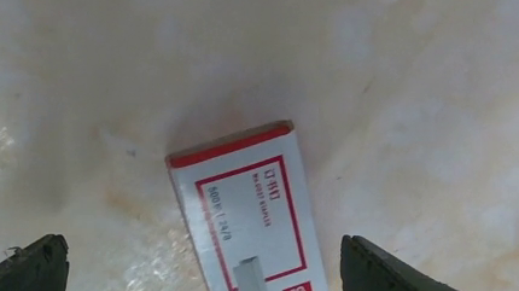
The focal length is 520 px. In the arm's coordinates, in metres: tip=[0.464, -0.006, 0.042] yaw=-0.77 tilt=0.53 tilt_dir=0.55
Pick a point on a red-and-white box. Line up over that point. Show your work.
Red-and-white box: pixel (237, 174)
Going straight down, the gripper lands at: (196, 231)
Gap right in the picture ≈ 0.012 m
Gap up in the picture ≈ 0.018 m
Picture right, in the arm's axes = (cos(yaw), sin(yaw)) = (cos(-0.77), sin(-0.77)) = (0.718, -0.696)
Picture up, in the arm's axes = (-sin(yaw), cos(yaw)) = (0.696, 0.718)
Move = gap right · picture right + gap up · picture up = 0.012 · (0.718, -0.696) + 0.018 · (0.696, 0.718) = (0.021, 0.005) m
Goal = tip + move = (0.464, -0.006) + (0.021, 0.005) = (0.485, -0.001) m
Length of the move = √(0.021² + 0.005²) = 0.022 m
Already lined up (within 0.02 m)? 0.022 ≥ 0.02, so no
